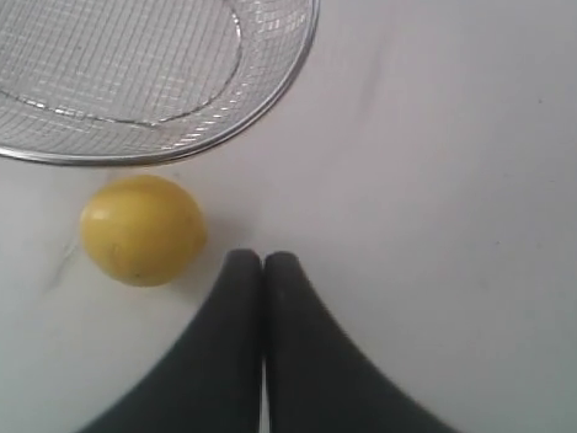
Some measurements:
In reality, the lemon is 6 centimeters wide.
